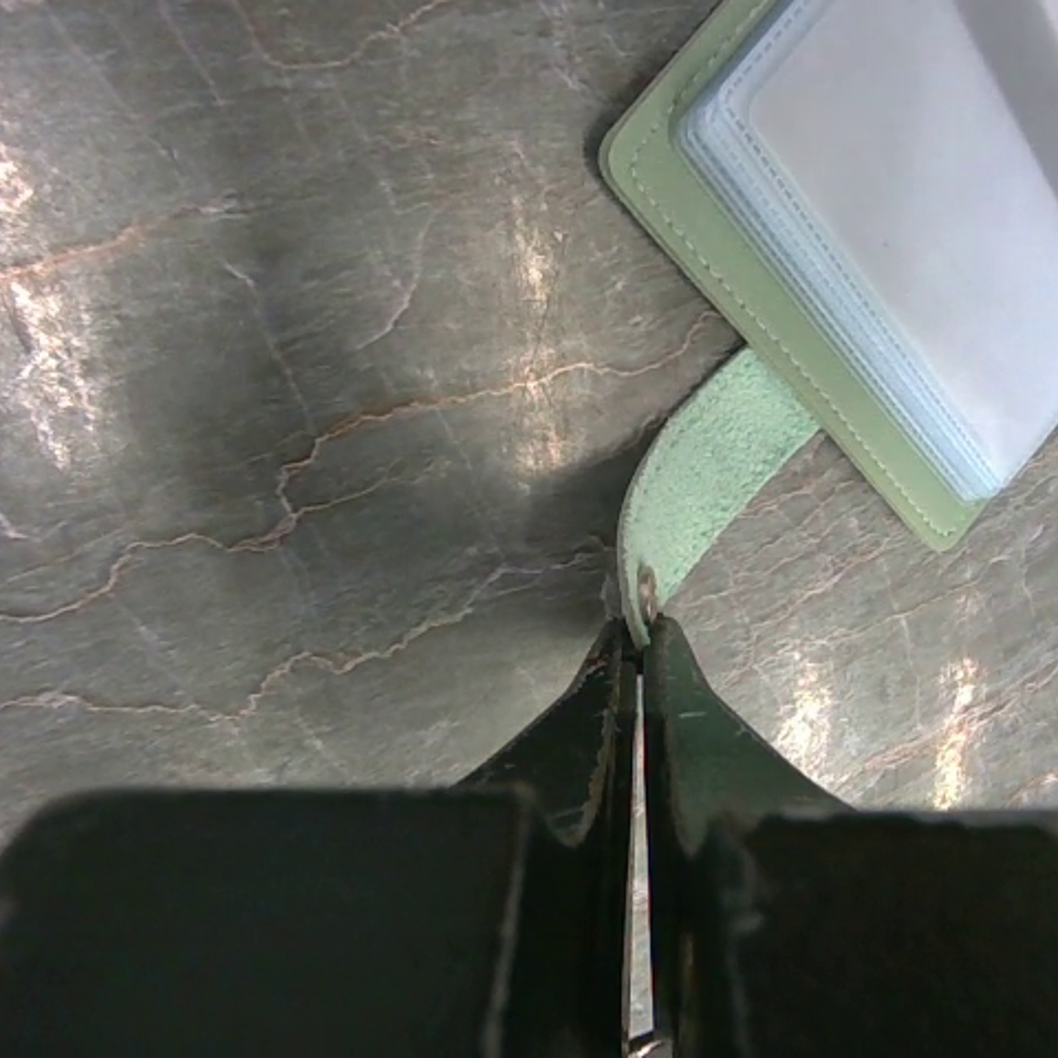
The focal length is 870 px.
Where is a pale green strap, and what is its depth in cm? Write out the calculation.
Location: (743, 424)
Opposite edges: (619, 579), (779, 379)
Span in pixels = sqrt((779 - 619)^2 + (579 - 379)^2) = 256 px
Physical span ≈ 4.4 cm
Distance from the camera = focal length * physical span / span in pixels = 870 * 4.4 / 256 = 15.0 cm
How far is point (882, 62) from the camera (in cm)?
12.5
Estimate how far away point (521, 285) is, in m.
0.12
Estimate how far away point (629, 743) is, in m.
0.10
